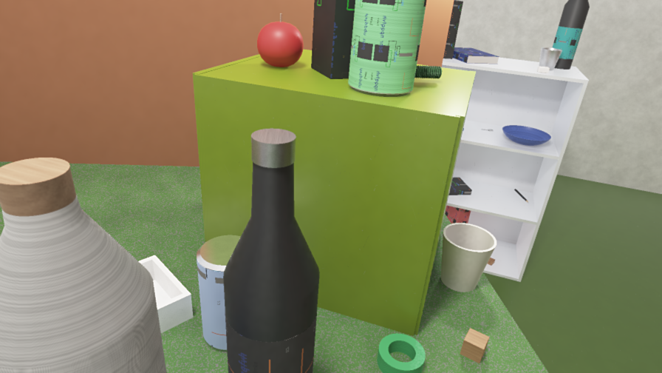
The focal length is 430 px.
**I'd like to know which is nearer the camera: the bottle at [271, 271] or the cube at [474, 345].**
Should be the bottle.

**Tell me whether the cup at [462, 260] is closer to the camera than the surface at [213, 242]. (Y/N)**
N

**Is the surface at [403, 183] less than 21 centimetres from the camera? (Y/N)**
N

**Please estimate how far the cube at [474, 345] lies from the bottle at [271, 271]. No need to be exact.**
roughly 32 centimetres

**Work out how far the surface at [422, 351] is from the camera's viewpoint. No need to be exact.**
Somewhere near 49 centimetres.

